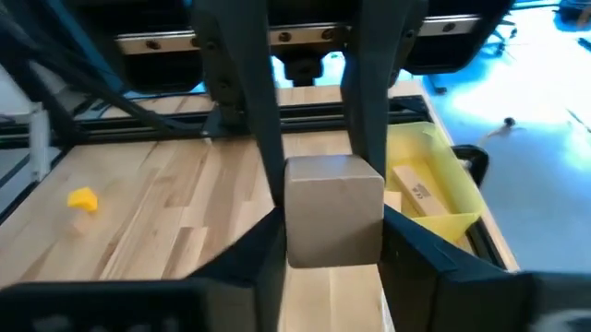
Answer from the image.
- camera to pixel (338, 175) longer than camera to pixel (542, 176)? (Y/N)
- N
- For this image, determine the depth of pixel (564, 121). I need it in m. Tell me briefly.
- In camera coordinates, pixel (564, 121) has a depth of 1.91 meters.
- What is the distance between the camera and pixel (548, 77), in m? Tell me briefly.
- The camera is separated from pixel (548, 77) by 2.32 meters.
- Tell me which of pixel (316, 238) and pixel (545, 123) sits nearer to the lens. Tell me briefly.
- Pixel (316, 238) and pixel (545, 123) differ in depth, and the closer of them is pixel (316, 238).
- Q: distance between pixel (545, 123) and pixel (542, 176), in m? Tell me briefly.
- The 3D distance between pixel (545, 123) and pixel (542, 176) comes to 0.55 meters.
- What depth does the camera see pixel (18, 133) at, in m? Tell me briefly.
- From the lens, pixel (18, 133) is about 0.68 meters away.
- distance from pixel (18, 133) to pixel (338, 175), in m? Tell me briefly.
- Between pixel (18, 133) and pixel (338, 175), the distance is 0.89 meters.
